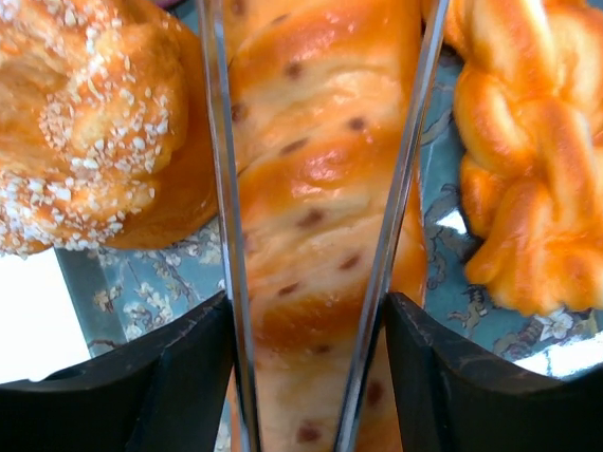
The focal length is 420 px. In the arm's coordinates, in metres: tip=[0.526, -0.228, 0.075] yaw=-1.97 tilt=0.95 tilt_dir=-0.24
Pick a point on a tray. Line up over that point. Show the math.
Tray: pixel (127, 293)
Where the gripper would land: (310, 300)
Error right in the image ≈ -0.119 m
Error up in the image ≈ -0.001 m
Image right, in the arm's axes = (cos(yaw), sin(yaw)) = (cos(-1.97), sin(-1.97)) = (-0.389, -0.921)
Image up, in the arm's axes = (-sin(yaw), cos(yaw)) = (0.921, -0.389)
Move = error right × image right + error up × image up = -0.119 × (-0.389, -0.921) + (-0.001) × (0.921, -0.389) = (0.045, 0.110) m
Goal = tip + move = (0.526, -0.228) + (0.045, 0.110) = (0.571, -0.118) m
Length of the move = √(0.045² + 0.110²) = 0.119 m
Lined up before the move (within 0.02 m)? 0.119 ≥ 0.02, so no
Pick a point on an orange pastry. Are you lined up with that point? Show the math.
Orange pastry: pixel (104, 159)
Where the gripper would land: (310, 300)
Error right in the image ≈ -0.065 m
Error up in the image ≈ 0.049 m
Image right, in the arm's axes = (cos(yaw), sin(yaw)) = (cos(-1.97), sin(-1.97)) = (-0.389, -0.921)
Image up, in the arm's axes = (-sin(yaw), cos(yaw)) = (0.921, -0.389)
Move = error right × image right + error up × image up = -0.065 × (-0.389, -0.921) + 0.049 × (0.921, -0.389) = (0.070, 0.041) m
Goal = tip + move = (0.526, -0.228) + (0.070, 0.041) = (0.596, -0.187) m
Length of the move = √(0.070² + 0.041²) = 0.081 m
Lined up (within 0.02 m)? 0.081 ≥ 0.02, so no
